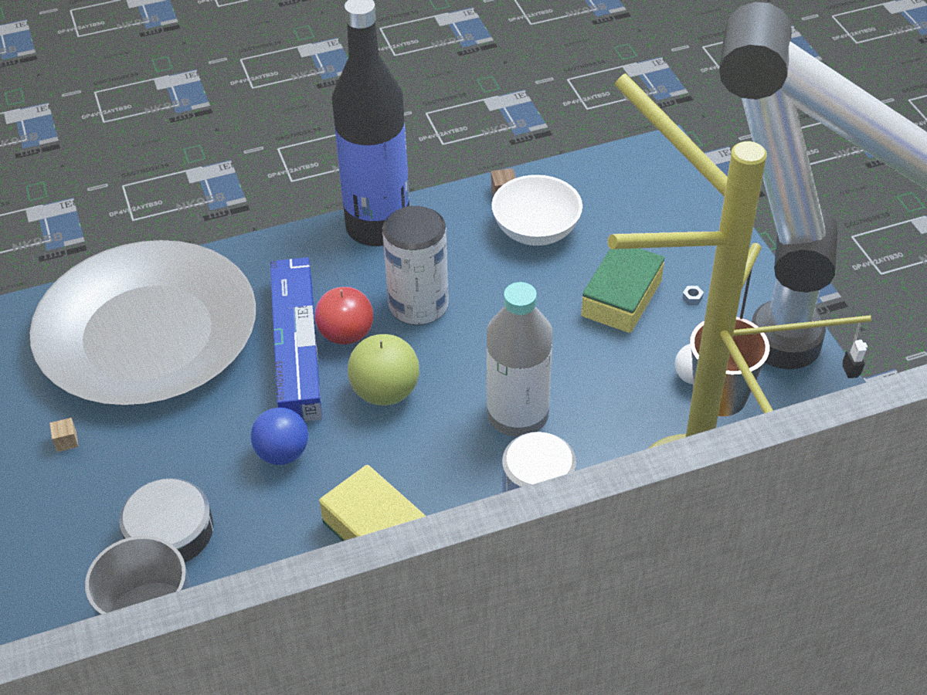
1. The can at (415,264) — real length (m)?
around 0.13m
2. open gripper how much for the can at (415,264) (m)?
around 0.06m
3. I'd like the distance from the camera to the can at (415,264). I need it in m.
around 1.47m
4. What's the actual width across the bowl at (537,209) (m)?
around 0.10m
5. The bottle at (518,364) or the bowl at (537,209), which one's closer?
the bottle
